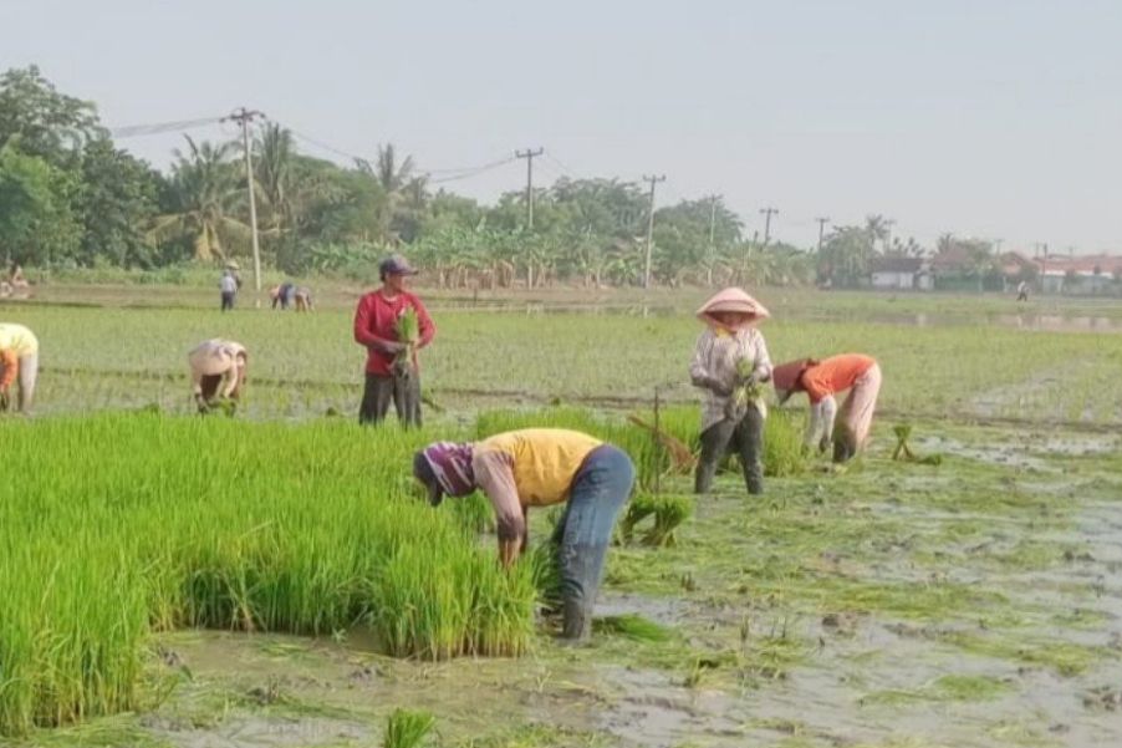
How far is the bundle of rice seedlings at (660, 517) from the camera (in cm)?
654.3
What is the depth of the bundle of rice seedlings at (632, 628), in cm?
507.8
